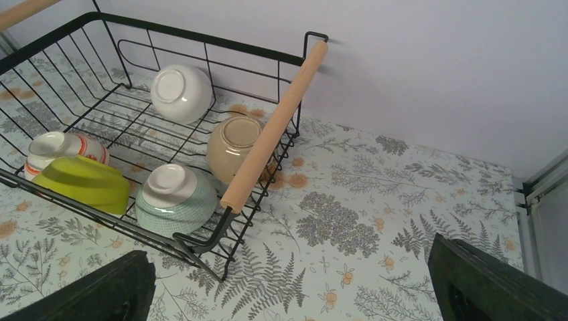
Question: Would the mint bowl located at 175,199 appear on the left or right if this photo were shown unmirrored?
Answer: left

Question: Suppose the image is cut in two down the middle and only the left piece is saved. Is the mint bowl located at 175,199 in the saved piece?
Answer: yes

